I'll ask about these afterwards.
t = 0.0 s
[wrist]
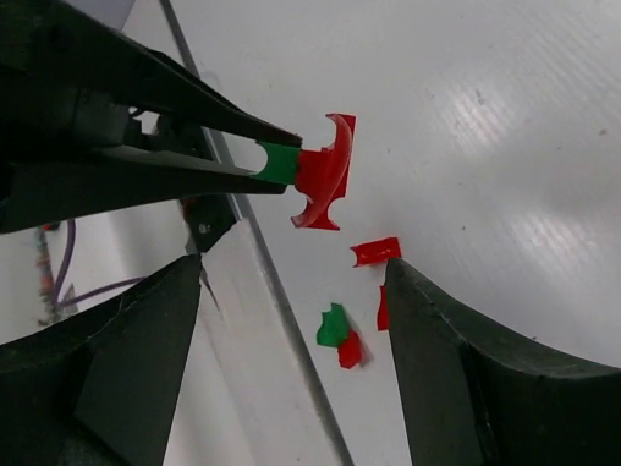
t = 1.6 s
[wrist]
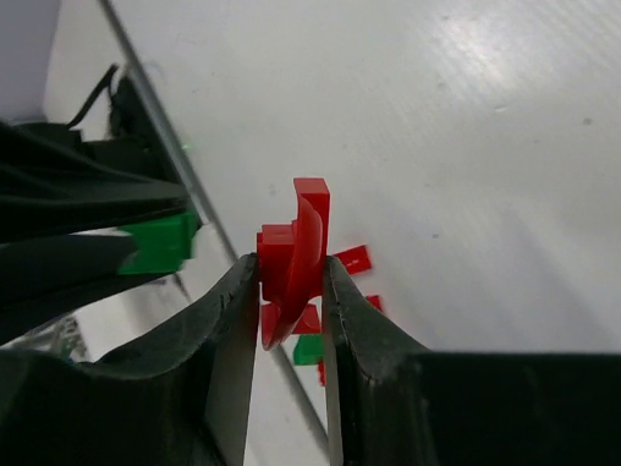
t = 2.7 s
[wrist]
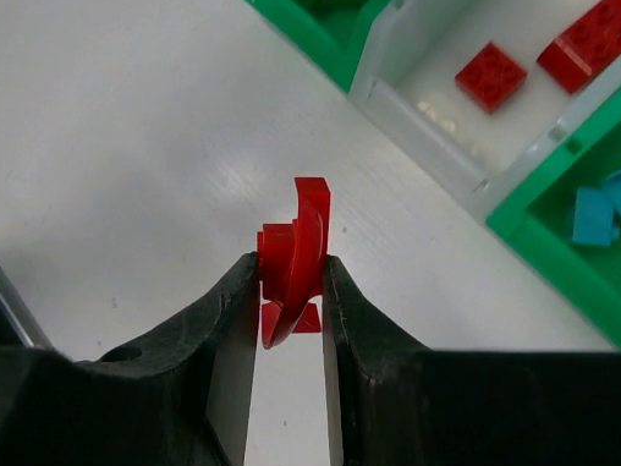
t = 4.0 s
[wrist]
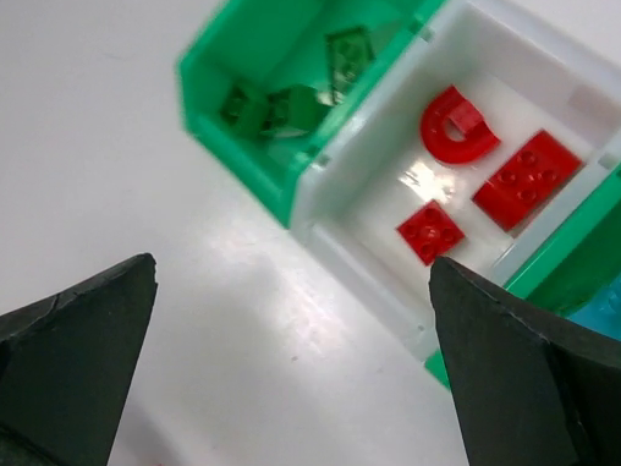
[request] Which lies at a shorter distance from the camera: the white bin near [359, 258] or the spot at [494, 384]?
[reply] The spot at [494, 384].
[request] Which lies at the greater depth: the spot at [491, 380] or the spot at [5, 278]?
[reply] The spot at [5, 278].
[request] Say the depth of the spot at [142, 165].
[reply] 41.4 cm.
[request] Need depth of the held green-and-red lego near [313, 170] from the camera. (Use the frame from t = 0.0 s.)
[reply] 19.1 cm.
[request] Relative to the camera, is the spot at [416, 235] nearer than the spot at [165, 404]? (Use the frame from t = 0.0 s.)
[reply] No.
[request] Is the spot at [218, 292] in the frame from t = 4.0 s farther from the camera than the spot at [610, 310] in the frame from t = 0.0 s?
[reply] Yes.
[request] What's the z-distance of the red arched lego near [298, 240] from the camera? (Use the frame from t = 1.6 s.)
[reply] 13.6 cm.
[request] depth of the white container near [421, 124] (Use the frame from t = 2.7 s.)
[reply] 29.2 cm.
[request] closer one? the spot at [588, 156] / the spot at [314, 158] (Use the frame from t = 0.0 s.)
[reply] The spot at [314, 158].
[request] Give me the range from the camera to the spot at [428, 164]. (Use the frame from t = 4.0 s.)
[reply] 32.8 cm.
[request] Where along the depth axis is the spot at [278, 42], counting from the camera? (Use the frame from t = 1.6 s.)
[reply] 33.3 cm.
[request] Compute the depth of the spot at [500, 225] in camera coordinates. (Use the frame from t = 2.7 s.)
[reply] 27.7 cm.
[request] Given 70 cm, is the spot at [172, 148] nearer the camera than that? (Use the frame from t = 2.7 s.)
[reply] Yes.
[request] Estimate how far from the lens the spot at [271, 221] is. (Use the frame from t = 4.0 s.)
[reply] 36.9 cm.
